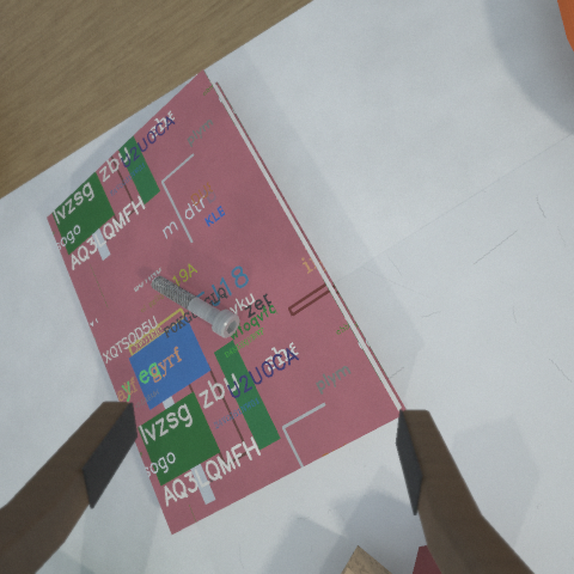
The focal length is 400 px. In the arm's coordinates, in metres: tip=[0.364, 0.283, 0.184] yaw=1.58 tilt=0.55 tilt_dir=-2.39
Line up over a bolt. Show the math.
Bolt: at (199, 306)
Spot straight below the gripper: (390, 357)
Error right in the picture ≈ -0.111 m
Error up in the picture ≈ 0.025 m
Picture right, in the arm's axes = (cos(yaw), sin(yaw)) = (cos(1.58), sin(1.58)) = (-0.009, 1.000)
Picture up, in the arm's axes = (-sin(yaw), cos(yaw)) = (-1.000, -0.009)
Move = error right × picture right + error up × picture up = -0.111 × (-0.009, 1.000) + 0.025 × (-1.000, -0.009) = (-0.024, -0.111) m
Goal = tip + move = (0.364, 0.283) + (-0.024, -0.111) = (0.340, 0.172) m
Distance to move = √((-0.024)² + (-0.111)²) = 0.114 m
Lined up before the move (within 0.02 m)? 0.114 ≥ 0.02, so no
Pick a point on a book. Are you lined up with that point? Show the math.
Book: at (233, 261)
Spot straight below the gripper: (390, 357)
Error right in the picture ≈ -0.096 m
Error up in the picture ≈ 0.054 m
Picture right, in the arm's axes = (cos(yaw), sin(yaw)) = (cos(1.58), sin(1.58)) = (-0.009, 1.000)
Picture up, in the arm's axes = (-sin(yaw), cos(yaw)) = (-1.000, -0.009)
Move = error right × picture right + error up × picture up = -0.096 × (-0.009, 1.000) + 0.054 × (-1.000, -0.009) = (-0.053, -0.096) m
Goal = tip + move = (0.364, 0.283) + (-0.053, -0.096) = (0.311, 0.187) m
Distance to move = √((-0.053)² + (-0.096)²) = 0.110 m
Lined up (within 0.02 m)? 0.110 ≥ 0.02, so no
